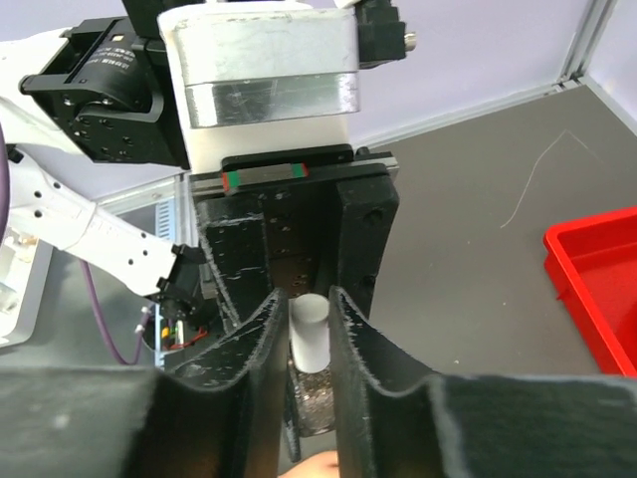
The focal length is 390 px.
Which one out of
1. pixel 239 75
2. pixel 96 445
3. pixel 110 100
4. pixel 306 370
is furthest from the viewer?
pixel 110 100

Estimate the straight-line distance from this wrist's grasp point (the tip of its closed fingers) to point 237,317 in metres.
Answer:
0.03

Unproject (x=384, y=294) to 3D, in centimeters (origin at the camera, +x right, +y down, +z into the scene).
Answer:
(9.7, 7.6, 57.0)

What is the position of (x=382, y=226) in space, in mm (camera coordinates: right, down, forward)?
(24, -6, 145)

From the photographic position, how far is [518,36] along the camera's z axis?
68.1cm

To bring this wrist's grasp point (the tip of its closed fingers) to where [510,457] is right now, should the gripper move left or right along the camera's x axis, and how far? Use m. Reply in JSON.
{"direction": "right", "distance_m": 0.019}

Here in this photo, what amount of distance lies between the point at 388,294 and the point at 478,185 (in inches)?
9.56

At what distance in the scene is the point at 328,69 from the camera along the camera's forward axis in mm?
88

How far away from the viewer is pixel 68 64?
223mm

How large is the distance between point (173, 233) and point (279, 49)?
0.67 m

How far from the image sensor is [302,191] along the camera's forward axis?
0.14 meters

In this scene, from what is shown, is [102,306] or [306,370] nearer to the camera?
[306,370]

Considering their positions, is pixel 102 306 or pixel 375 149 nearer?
pixel 102 306

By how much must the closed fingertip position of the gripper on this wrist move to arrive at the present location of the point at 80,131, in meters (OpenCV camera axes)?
(-0.129, -0.081, 0.066)

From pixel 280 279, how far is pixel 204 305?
405 mm

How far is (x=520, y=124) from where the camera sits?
69.0cm

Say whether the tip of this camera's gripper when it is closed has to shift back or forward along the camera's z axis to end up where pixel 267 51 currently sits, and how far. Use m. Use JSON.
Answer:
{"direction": "back", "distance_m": 0.066}

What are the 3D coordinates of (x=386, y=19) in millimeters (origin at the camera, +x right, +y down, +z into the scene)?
(16, -53, 93)

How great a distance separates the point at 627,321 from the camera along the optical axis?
491 mm

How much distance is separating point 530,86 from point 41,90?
0.84 m

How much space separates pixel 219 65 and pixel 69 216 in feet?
1.31

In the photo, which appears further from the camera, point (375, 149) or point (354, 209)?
point (375, 149)

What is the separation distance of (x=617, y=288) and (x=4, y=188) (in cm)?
71.3

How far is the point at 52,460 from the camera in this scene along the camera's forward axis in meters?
0.03

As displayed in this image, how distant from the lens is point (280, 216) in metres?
0.15

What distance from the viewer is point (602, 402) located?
0.107 ft

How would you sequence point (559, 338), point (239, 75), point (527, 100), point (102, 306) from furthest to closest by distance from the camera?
point (527, 100), point (102, 306), point (559, 338), point (239, 75)
